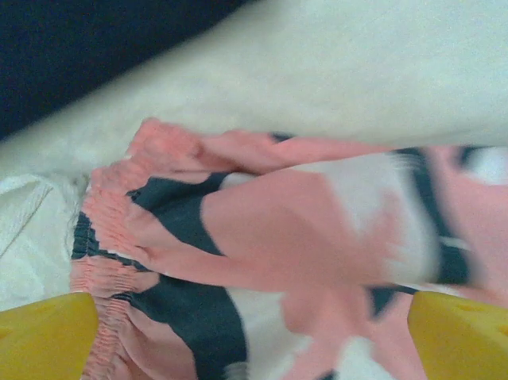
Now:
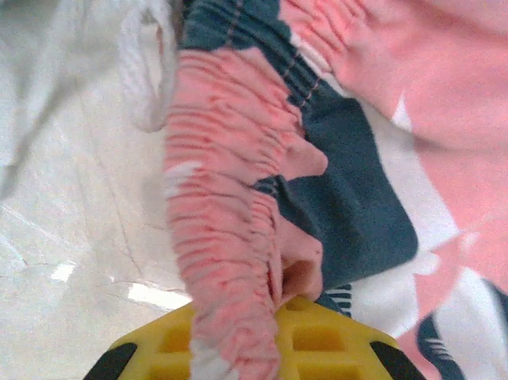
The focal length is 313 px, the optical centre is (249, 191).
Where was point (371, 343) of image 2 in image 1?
on the gripper
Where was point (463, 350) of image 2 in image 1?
out of view
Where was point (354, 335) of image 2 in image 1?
on the gripper
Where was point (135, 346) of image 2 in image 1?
on the gripper
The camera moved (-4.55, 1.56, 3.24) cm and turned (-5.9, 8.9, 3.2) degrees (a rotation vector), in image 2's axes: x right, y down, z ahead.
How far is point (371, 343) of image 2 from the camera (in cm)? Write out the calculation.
Match in image 1: it moves with the camera, so can't triangulate
Estimated depth ≈ 6.2 cm
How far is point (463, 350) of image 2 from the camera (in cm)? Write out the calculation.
Match in image 1: out of view, so can't triangulate
Estimated depth ≈ 15.1 cm
